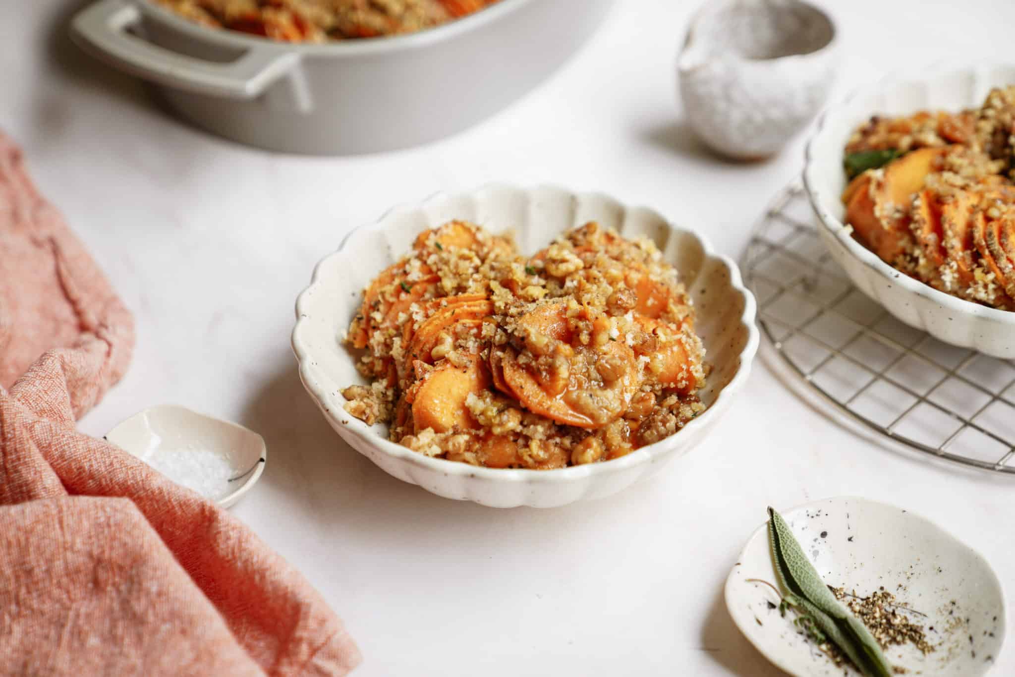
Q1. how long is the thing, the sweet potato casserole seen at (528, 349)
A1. My estimate is 12.5 cm.

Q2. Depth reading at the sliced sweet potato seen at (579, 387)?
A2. The camera is 43.2 cm from the sliced sweet potato seen at (579, 387).

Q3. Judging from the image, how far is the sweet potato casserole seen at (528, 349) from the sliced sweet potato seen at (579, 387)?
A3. Roughly 2.2 cm in a straight line.

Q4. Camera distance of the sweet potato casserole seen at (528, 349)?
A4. It's roughly 43.3 cm from the lens.

